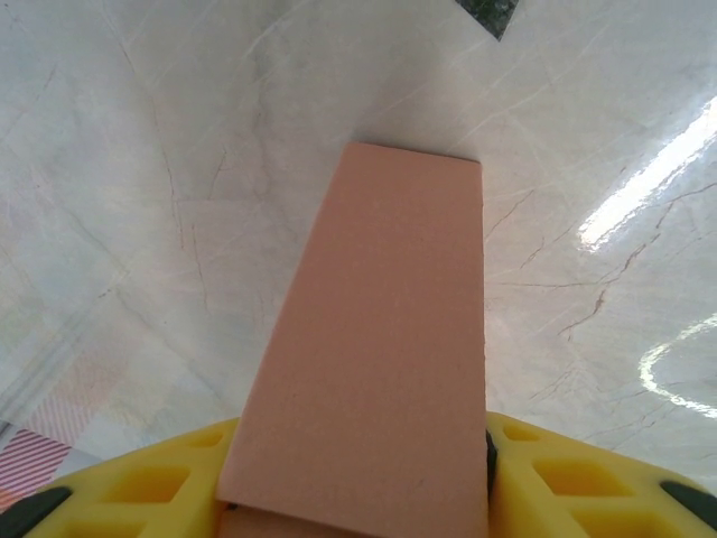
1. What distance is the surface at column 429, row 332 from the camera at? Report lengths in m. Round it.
~0.08 meters
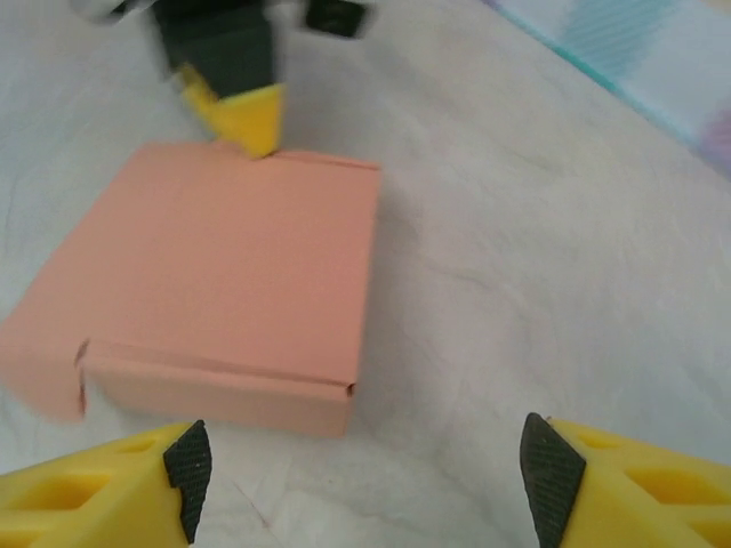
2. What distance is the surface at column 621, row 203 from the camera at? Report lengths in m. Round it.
~0.33 meters
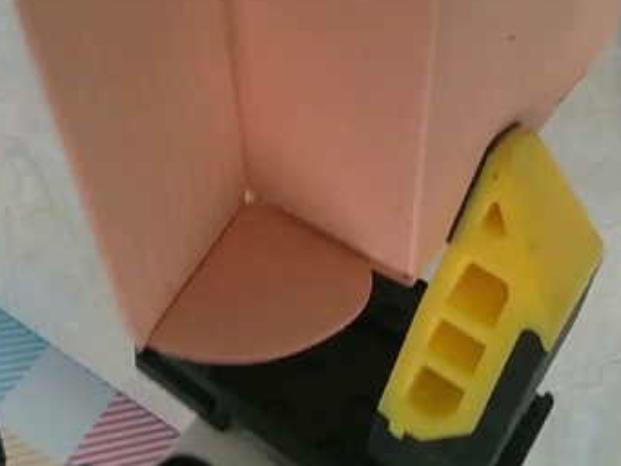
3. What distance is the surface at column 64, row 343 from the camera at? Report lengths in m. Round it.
~0.68 meters
